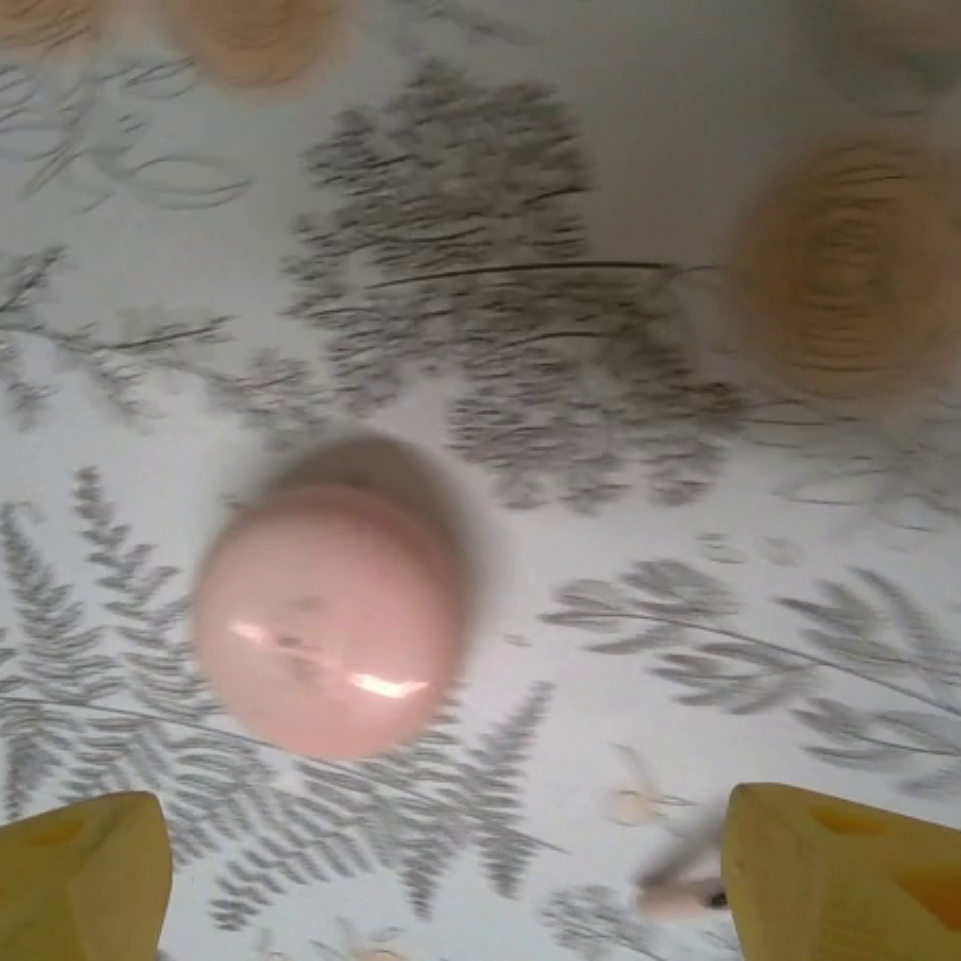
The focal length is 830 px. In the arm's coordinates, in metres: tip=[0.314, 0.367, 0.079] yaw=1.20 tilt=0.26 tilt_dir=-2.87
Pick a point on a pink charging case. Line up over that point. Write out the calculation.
Pink charging case: at (332, 619)
Going straight down, the gripper lands at: (496, 623)
Gap right in the image: about -0.025 m
Gap up in the image: about 0.007 m
Image right, in the arm's axes = (cos(yaw), sin(yaw)) = (cos(1.20), sin(1.20)) = (0.362, 0.932)
Image up, in the arm's axes = (-sin(yaw), cos(yaw)) = (-0.932, 0.362)
Move = gap right * image right + gap up * image up = -0.025 * (0.362, 0.932) + 0.007 * (-0.932, 0.362) = (-0.016, -0.021) m
New position = tip + move = (0.314, 0.367) + (-0.016, -0.021) = (0.298, 0.346) m
Distance to move = sqrt((-0.016)^2 + (-0.021)^2) = 0.026 m
Lined up to begin with (within 0.02 m)? 0.026 >= 0.02, so no
